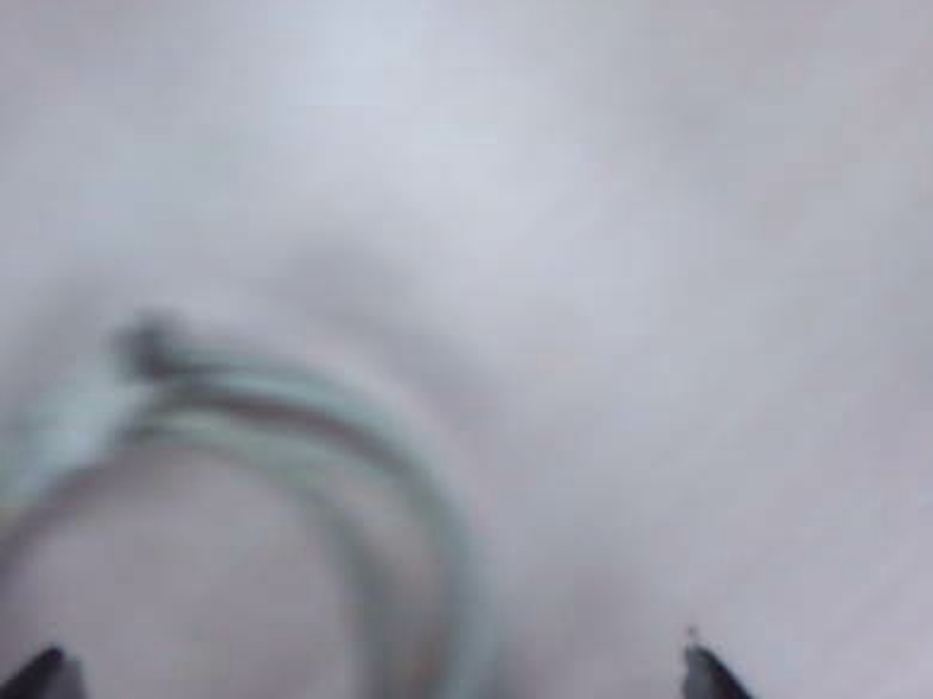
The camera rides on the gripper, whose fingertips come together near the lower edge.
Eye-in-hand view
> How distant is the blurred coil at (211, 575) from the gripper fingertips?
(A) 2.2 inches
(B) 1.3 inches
A
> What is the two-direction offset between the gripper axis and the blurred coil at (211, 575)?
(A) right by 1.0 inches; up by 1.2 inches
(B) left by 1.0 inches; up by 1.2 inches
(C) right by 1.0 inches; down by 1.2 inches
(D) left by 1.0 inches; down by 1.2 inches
D
